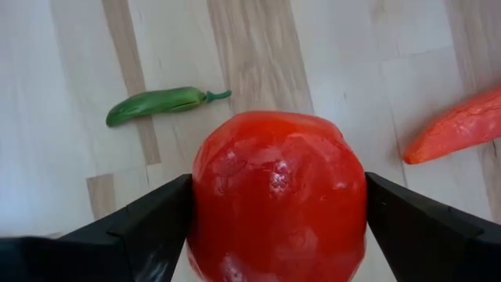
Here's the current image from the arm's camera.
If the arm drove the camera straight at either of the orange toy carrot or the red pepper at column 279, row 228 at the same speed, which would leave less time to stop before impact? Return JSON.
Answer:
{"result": "the red pepper"}
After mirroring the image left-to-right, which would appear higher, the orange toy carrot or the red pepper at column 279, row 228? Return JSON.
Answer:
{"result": "the orange toy carrot"}
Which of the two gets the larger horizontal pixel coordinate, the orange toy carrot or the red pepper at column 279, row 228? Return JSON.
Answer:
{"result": "the orange toy carrot"}
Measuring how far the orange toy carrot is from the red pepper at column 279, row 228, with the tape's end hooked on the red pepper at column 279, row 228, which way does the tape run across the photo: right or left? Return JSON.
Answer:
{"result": "right"}
